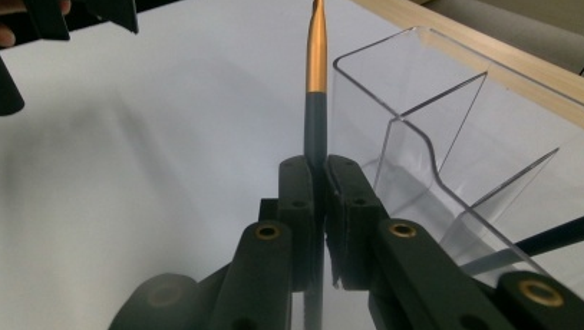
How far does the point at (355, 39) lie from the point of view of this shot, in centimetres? About 34.8 centimetres
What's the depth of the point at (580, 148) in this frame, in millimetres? About 124 millimetres
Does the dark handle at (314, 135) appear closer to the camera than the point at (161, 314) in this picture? No
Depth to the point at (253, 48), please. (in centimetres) About 35.0 centimetres
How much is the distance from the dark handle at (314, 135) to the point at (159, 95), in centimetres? About 26.0 centimetres
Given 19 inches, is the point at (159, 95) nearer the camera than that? Yes
